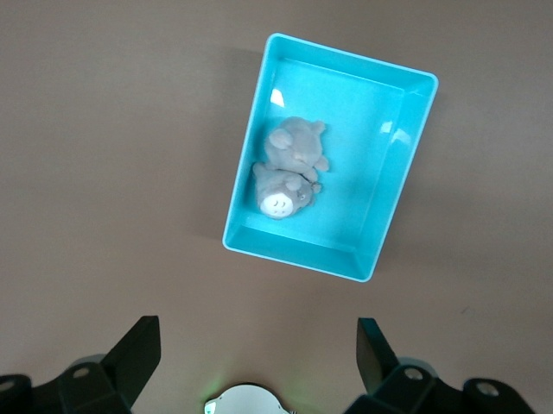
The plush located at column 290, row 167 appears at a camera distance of 21.3 inches.
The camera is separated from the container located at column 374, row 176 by 23.4 inches.
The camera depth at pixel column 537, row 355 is 26.5 inches.
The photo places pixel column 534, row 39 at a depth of 21.0 inches.
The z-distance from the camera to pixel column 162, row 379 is 28.0 inches.
